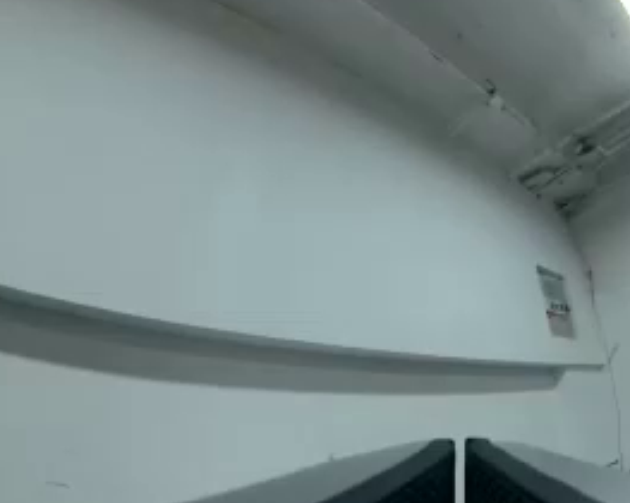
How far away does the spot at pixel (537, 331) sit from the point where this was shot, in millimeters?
1952 millimeters
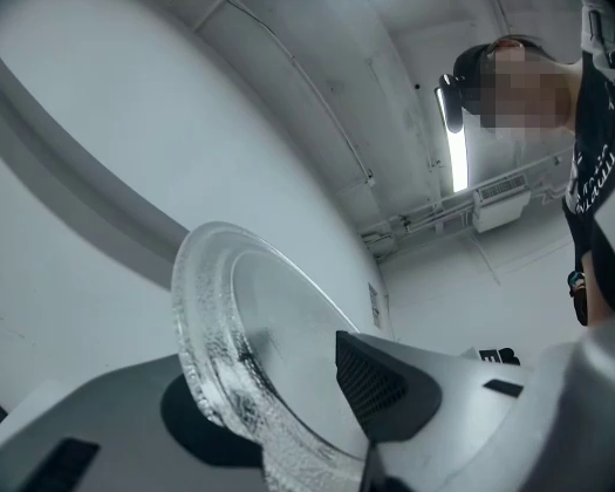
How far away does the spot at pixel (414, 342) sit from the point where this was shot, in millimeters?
2112 millimeters
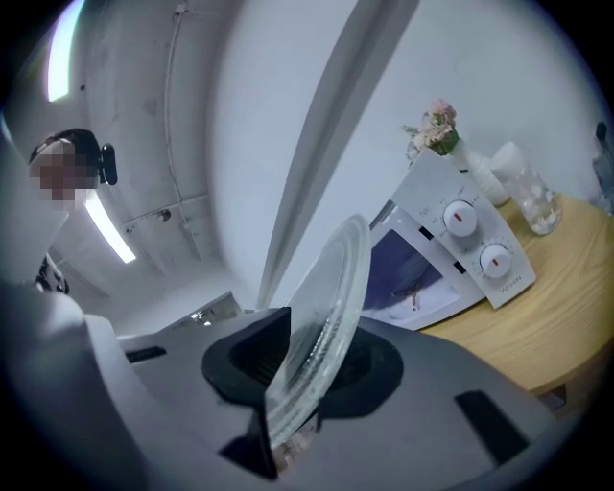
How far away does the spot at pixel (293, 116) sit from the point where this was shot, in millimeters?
549 millimeters
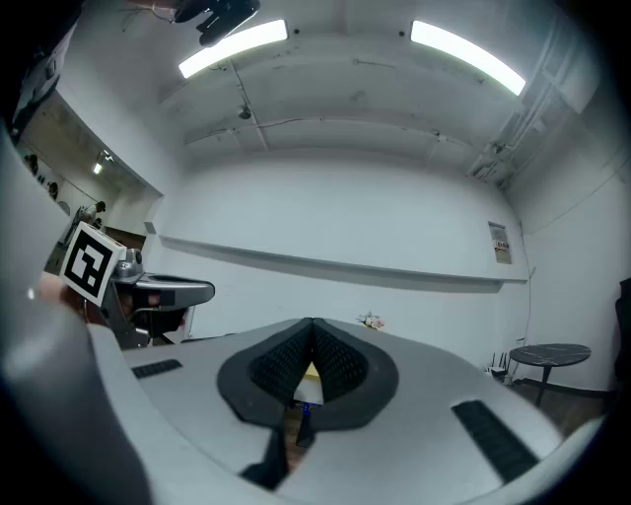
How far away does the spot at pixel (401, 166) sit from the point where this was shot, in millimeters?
1645 millimeters
